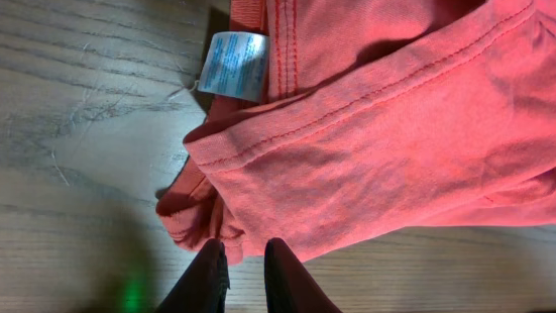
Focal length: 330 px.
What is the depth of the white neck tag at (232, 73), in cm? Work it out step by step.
Physical size ≈ 3.0 cm
Edges: (228, 97), (240, 32)
Size in pixels = sqrt((240 - 228)^2 + (97 - 32)^2) = 66 px
Depth = focal length * physical size / size in pixels = 330 * 3.0 / 66 = 15.0 cm
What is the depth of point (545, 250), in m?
0.29
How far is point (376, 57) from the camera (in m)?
0.14
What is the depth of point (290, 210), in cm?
14.8
